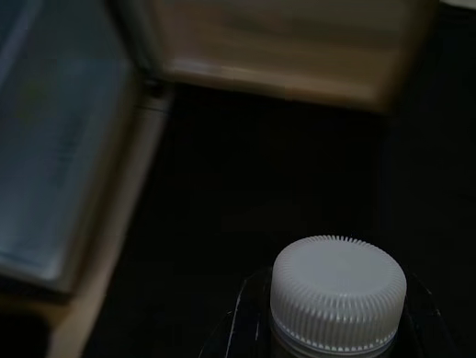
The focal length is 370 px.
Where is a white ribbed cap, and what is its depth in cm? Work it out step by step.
Location: (338, 289)
Edges: (271, 288), (400, 311)
Apparent span = sqrt((400 - 271)^2 + (311 - 288)^2) = 131 px
Physical span: about 2.5 cm
Depth = focal length * physical span / apparent span = 370 * 2.5 / 131 = 7.1 cm
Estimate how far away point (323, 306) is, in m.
0.064
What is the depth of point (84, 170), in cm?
46.8
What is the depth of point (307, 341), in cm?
6.7
